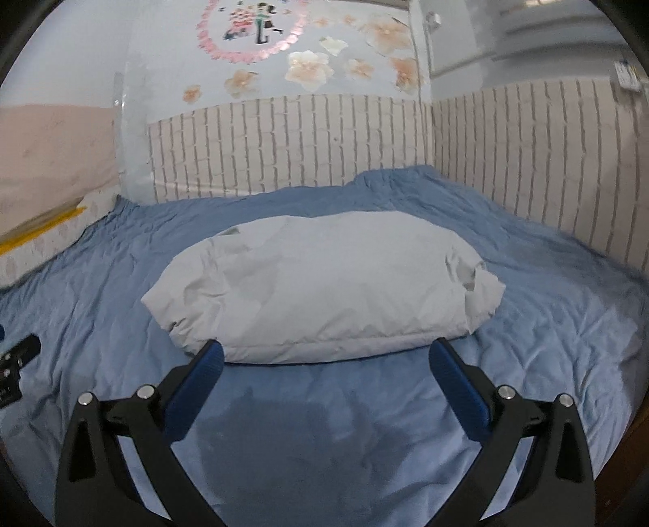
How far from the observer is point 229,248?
35.5cm

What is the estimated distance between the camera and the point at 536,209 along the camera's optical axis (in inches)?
27.59

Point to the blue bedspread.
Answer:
[548,337]

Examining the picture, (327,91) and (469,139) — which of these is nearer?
(469,139)

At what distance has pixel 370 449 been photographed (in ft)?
0.587

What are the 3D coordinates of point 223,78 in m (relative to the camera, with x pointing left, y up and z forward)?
(0.590, 1.094, 1.070)

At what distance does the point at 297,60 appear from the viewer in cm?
108.5

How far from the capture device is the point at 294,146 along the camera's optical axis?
132.1cm

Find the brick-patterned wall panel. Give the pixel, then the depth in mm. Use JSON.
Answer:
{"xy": [284, 146], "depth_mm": 1314}

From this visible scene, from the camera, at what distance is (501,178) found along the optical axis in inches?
34.46

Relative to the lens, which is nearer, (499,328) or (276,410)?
(276,410)

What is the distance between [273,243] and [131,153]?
1564 mm

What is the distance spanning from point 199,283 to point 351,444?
26.1 cm

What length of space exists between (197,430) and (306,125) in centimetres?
146.1

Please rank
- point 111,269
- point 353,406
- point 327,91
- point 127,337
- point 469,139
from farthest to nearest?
point 327,91
point 469,139
point 111,269
point 127,337
point 353,406

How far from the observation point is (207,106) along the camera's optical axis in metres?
1.130

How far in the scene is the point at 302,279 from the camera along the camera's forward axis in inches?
11.06

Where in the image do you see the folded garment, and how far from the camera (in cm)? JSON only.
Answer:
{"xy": [321, 284], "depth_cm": 27.5}

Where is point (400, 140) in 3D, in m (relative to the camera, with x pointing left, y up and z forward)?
(-0.477, 0.785, 1.376)

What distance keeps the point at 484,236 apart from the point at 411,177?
0.691 m
